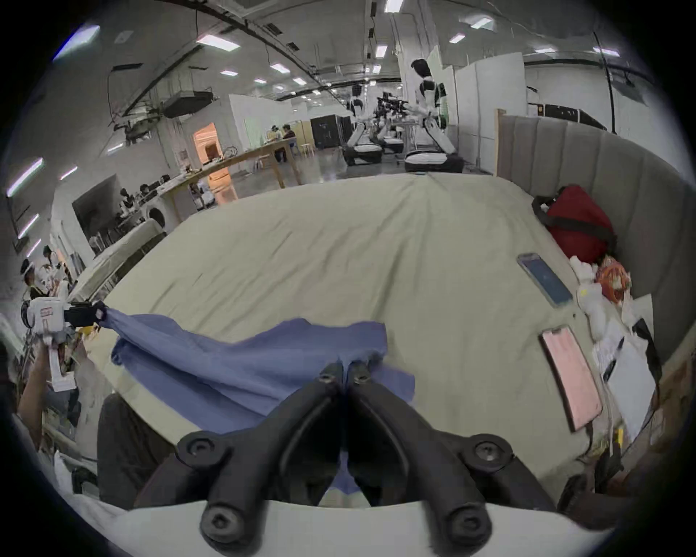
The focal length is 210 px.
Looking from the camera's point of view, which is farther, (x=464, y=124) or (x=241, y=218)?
(x=464, y=124)

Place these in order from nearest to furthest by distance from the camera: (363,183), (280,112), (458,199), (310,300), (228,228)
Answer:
1. (310,300)
2. (458,199)
3. (228,228)
4. (363,183)
5. (280,112)

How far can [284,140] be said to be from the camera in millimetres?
1613

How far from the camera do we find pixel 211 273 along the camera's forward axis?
0.475m

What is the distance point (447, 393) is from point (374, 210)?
1.736 feet

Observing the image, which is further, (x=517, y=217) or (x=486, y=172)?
(x=486, y=172)

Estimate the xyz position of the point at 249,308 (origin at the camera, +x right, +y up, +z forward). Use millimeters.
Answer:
(-182, -55, 348)

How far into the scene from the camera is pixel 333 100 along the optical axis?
5359 millimetres

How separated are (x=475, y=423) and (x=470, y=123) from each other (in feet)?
12.375

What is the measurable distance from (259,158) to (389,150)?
4304 millimetres

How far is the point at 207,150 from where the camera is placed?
5.287 metres

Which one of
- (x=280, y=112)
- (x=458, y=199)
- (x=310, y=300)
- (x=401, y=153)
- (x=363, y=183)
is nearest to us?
(x=310, y=300)

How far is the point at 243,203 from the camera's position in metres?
1.005

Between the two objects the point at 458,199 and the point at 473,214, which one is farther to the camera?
the point at 458,199

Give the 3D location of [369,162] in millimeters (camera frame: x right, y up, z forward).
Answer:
(376, 2078, 3306)

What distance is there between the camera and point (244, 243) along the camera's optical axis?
0.579m

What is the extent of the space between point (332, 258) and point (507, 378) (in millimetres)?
374

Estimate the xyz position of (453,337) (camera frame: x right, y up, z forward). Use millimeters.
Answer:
(143, -80, 249)

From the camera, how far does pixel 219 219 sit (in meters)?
0.875

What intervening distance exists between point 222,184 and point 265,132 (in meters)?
2.609

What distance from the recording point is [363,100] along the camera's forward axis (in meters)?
2.646

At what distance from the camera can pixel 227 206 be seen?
1.061 m

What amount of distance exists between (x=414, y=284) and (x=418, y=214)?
29.1cm
